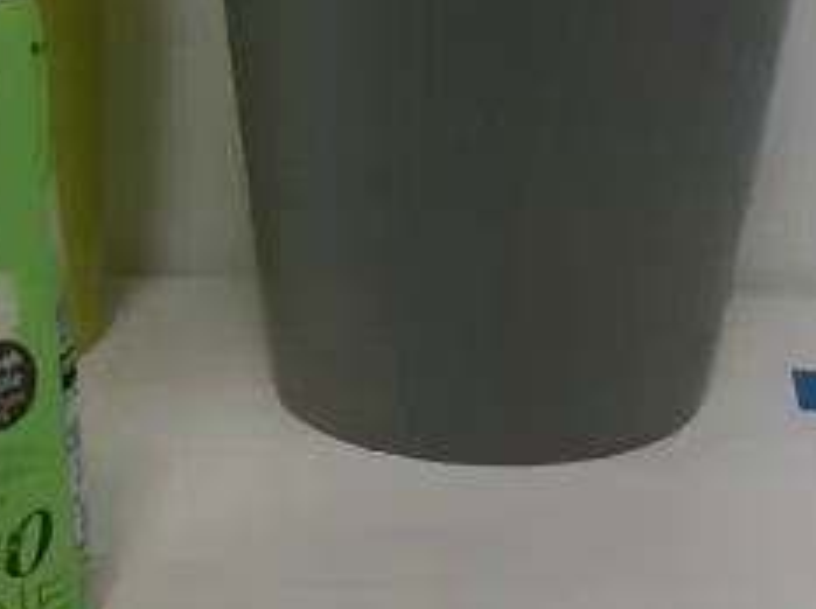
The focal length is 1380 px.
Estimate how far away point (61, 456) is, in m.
0.331
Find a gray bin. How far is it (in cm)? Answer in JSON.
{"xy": [506, 26], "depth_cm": 37.6}
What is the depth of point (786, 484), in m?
0.424
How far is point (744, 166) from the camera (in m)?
0.426
